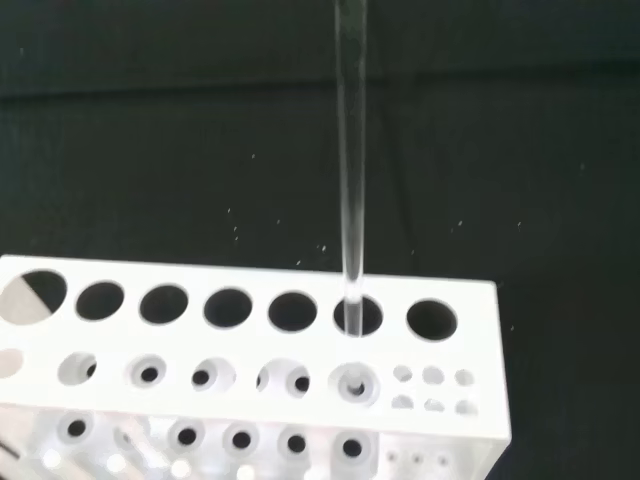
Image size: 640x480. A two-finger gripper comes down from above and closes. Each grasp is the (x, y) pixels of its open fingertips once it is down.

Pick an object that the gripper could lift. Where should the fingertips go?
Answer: [[320, 281], [386, 283]]

